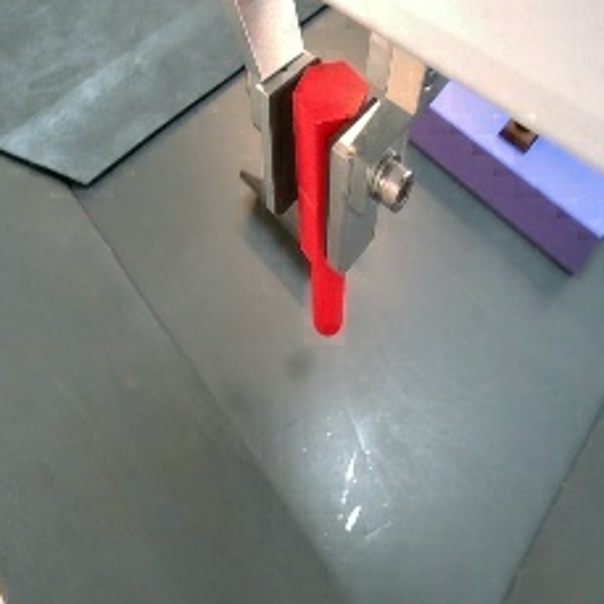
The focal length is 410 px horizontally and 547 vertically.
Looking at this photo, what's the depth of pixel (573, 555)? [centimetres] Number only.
32.1
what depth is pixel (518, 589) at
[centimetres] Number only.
32.9
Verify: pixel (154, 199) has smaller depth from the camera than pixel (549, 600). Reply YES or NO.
NO.
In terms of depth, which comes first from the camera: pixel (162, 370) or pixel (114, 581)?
pixel (114, 581)
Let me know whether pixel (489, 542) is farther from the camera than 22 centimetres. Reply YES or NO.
YES.
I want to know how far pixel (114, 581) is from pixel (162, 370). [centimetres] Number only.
16.2
